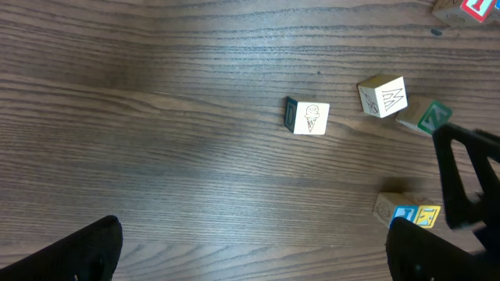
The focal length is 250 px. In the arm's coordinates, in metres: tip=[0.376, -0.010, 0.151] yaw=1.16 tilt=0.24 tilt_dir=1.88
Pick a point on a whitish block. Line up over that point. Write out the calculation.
Whitish block: at (383, 92)
Spot straight below the gripper: (220, 127)
Offset right in the image ≈ 0.147 m
Offset up in the image ≈ 0.037 m
Image right, in the arm's axes = (cos(yaw), sin(yaw)) = (cos(1.16), sin(1.16)) = (0.399, 0.917)
Image up, in the arm's axes = (-sin(yaw), cos(yaw)) = (-0.917, 0.399)
Move = offset right · image right + offset up · image up = 0.147 · (0.399, 0.917) + 0.037 · (-0.917, 0.399) = (0.025, 0.150) m
Goal = tip + move = (0.376, -0.010) + (0.025, 0.150) = (0.401, 0.140) m
Distance to move = √(0.025² + 0.150²) = 0.152 m
Lined up already (within 0.02 m)? 0.152 ≥ 0.02, so no
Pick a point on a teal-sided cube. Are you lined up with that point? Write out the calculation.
Teal-sided cube: at (426, 114)
Spot straight below the gripper: (220, 127)
Offset right in the image ≈ 0.197 m
Offset up in the image ≈ 0.015 m
Image right, in the arm's axes = (cos(yaw), sin(yaw)) = (cos(1.16), sin(1.16)) = (0.399, 0.917)
Image up, in the arm's axes = (-sin(yaw), cos(yaw)) = (-0.917, 0.399)
Move = offset right · image right + offset up · image up = 0.197 · (0.399, 0.917) + 0.015 · (-0.917, 0.399) = (0.065, 0.187) m
Goal = tip + move = (0.376, -0.010) + (0.065, 0.187) = (0.441, 0.177) m
Distance to move = √(0.065² + 0.187²) = 0.198 m
Lined up (within 0.02 m)? 0.198 ≥ 0.02, so no
